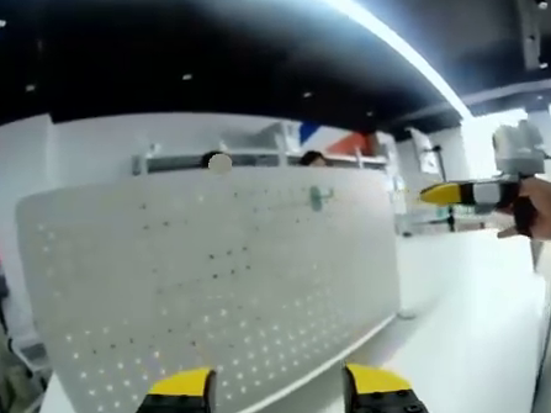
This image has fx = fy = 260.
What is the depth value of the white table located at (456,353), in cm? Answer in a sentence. The camera sees the white table located at (456,353) at a depth of 33.8 cm.
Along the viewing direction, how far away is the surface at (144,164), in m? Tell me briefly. The surface at (144,164) sits 1.985 m from the camera.
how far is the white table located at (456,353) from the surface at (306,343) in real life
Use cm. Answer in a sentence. The white table located at (456,353) lies at a distance from the surface at (306,343) of about 29.1 cm.
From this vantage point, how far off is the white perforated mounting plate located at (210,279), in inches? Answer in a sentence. The z-distance from the camera to the white perforated mounting plate located at (210,279) is 12.6 in.
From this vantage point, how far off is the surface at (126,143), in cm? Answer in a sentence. The distance between the lens and the surface at (126,143) is 247.1 cm.
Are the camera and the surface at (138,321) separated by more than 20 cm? Yes.
